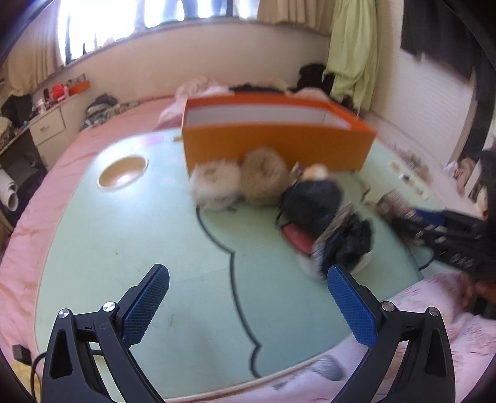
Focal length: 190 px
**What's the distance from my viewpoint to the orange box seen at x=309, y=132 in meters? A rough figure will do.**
Relative to the camera, the orange box seen at x=309, y=132 sits at a depth of 0.18 m.

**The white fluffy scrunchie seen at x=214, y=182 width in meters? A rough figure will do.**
In reality, the white fluffy scrunchie seen at x=214, y=182 is 0.04 m wide.

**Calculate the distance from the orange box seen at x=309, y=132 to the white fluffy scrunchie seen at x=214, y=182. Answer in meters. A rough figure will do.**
The distance separating the orange box seen at x=309, y=132 and the white fluffy scrunchie seen at x=214, y=182 is roughly 0.11 m.

